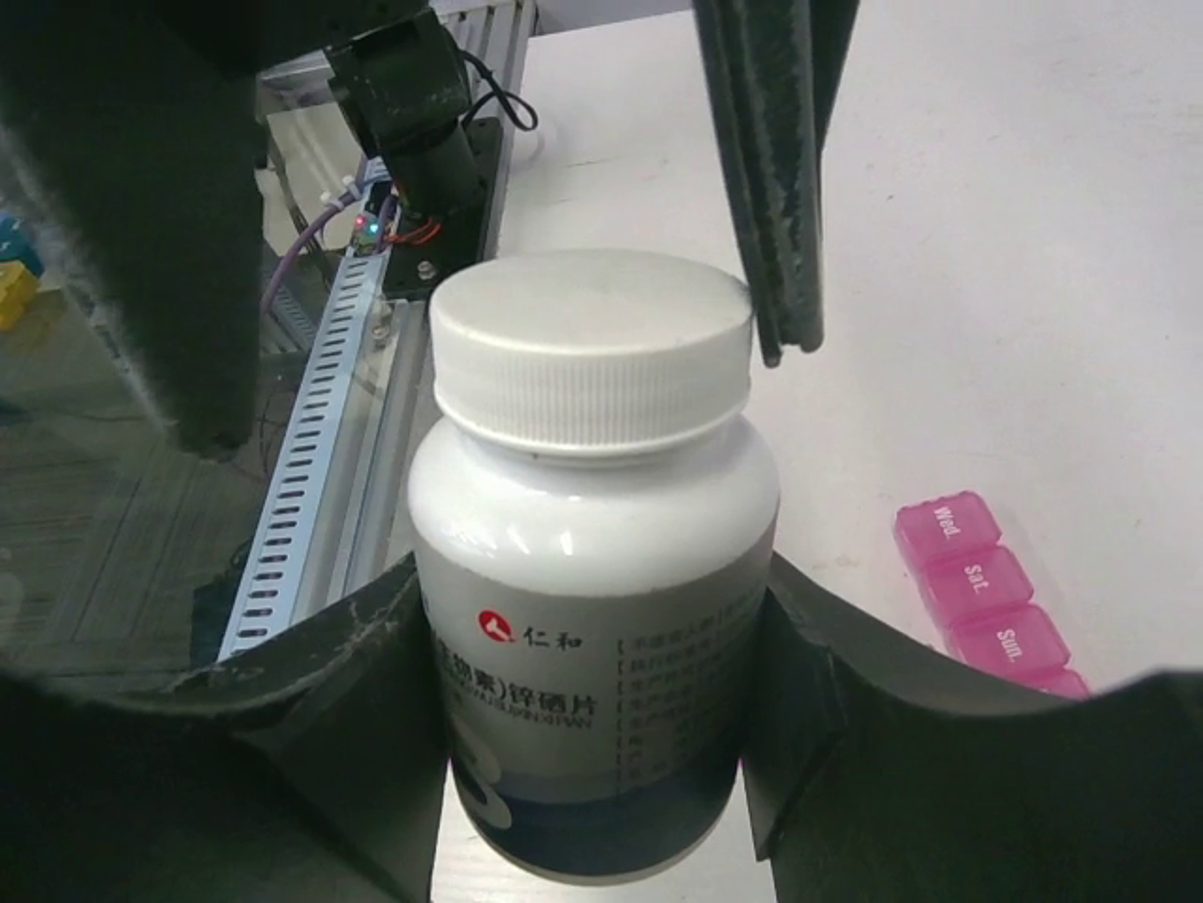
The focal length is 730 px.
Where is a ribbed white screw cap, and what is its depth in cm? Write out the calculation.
Position in the image: (593, 332)
Edge pixels: (433, 352), (750, 352)
Apparent span = 750 - 433 = 317 px
Physical span ~ 3.6 cm
Distance = focal length * physical span / apparent span = 730 * 3.6 / 317 = 8.3 cm
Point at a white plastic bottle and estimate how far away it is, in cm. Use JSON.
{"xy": [564, 508], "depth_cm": 8.3}
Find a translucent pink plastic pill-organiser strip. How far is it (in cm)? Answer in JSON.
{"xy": [978, 574], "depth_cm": 31.6}
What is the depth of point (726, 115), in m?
0.07
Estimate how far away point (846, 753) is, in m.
0.07
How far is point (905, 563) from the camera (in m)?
0.35
